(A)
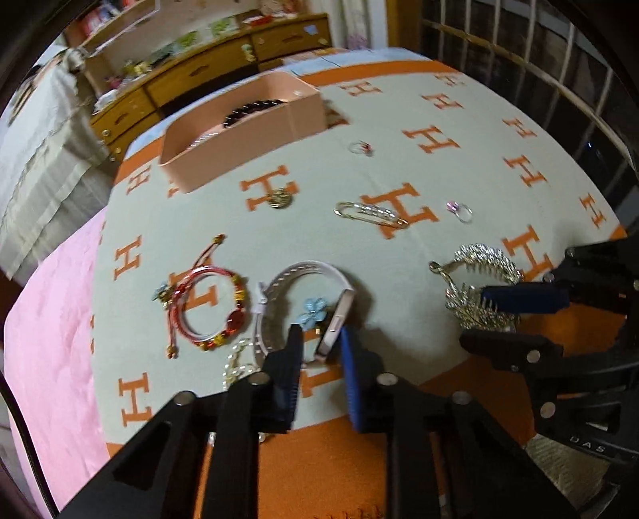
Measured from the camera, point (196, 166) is 20.7 centimetres away.
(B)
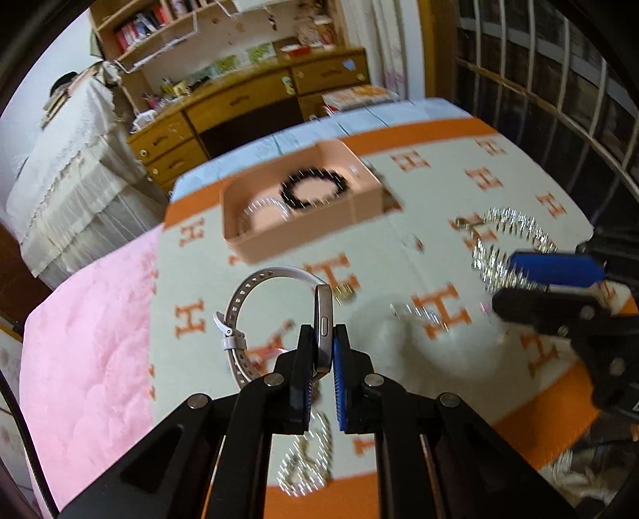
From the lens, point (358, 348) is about 20.7 centimetres away.
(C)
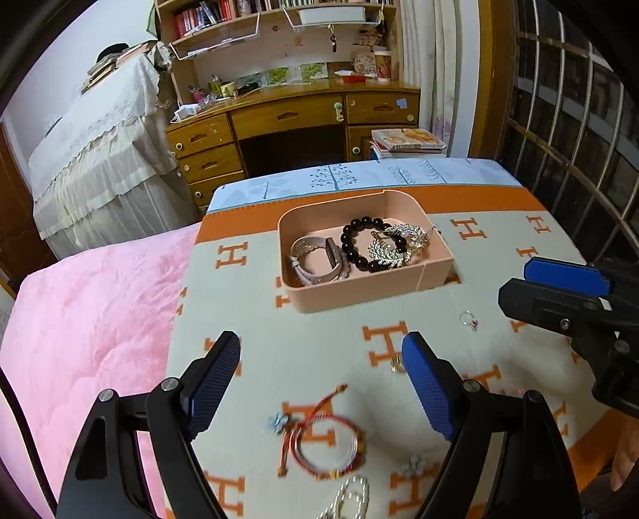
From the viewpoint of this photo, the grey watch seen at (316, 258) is 30.7 centimetres away.
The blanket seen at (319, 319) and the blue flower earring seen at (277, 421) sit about 11.4 centimetres from each other.
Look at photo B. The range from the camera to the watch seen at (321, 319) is 11.1 centimetres.
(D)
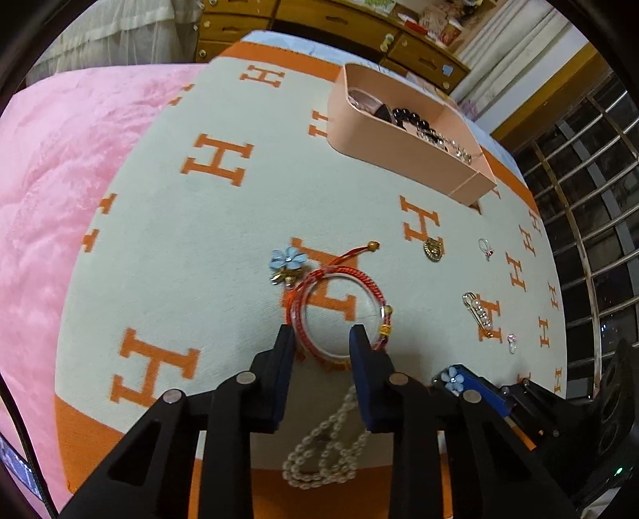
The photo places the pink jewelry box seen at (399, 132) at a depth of 16.4 centimetres.
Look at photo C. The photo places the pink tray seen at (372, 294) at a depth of 24.9 centimetres.
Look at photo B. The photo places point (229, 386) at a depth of 21.1 centimetres.
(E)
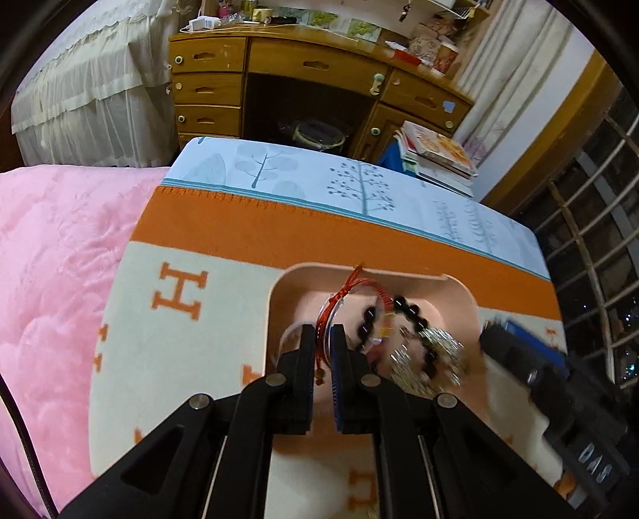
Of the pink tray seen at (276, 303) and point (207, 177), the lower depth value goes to the pink tray seen at (276, 303).
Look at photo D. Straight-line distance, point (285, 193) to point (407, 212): 10.3 centimetres.
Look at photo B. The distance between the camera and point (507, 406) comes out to 14.1 centimetres.
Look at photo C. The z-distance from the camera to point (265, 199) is 41.3 centimetres.
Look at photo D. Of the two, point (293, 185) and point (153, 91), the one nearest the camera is point (293, 185).
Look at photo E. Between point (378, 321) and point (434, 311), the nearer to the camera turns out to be point (378, 321).
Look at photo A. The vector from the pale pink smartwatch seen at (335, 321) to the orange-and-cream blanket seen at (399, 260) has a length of 6.6 centimetres.
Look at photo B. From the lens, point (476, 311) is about 19.5 centimetres away.
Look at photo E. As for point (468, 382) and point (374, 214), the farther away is point (374, 214).
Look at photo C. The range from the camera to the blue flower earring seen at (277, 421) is 18.3 centimetres.
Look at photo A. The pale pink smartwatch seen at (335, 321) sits 12.7 centimetres from the camera.
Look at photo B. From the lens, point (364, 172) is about 26.3 centimetres away.
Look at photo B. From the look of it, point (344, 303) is 23.2 centimetres from the camera.
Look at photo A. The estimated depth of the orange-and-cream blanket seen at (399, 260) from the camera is 15.9 centimetres.
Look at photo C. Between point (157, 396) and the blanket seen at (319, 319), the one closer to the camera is point (157, 396).
